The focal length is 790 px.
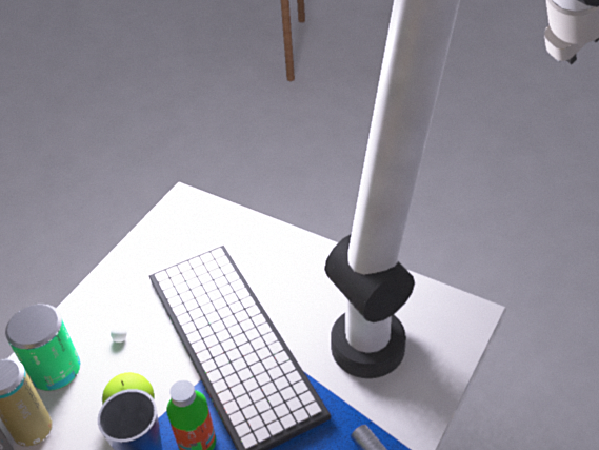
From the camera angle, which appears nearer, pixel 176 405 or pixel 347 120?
pixel 176 405

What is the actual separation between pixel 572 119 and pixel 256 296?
5.616 ft

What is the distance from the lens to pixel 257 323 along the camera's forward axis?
1.16 m

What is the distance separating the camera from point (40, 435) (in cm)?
105.0

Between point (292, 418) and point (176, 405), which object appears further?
point (292, 418)

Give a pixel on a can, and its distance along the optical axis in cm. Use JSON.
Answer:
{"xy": [43, 347], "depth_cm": 104.7}

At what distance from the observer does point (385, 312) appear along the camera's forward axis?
1.01 metres

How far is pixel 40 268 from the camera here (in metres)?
2.21

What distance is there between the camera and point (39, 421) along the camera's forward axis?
3.398 feet

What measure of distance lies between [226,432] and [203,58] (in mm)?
2057

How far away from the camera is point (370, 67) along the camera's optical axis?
2799 mm

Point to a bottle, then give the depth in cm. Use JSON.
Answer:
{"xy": [191, 421], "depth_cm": 96.6}

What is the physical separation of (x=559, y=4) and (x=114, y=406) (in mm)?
704

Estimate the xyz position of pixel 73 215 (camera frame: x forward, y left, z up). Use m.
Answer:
(2.355, 0.672, 0.028)

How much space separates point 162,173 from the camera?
246.5cm

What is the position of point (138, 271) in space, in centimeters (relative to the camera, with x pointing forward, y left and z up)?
(126.5, 25.7, -7.4)

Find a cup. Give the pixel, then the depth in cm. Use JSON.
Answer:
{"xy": [130, 423], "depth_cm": 102.4}

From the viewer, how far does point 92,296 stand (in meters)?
1.23

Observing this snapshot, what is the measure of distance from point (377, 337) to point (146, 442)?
32.9cm
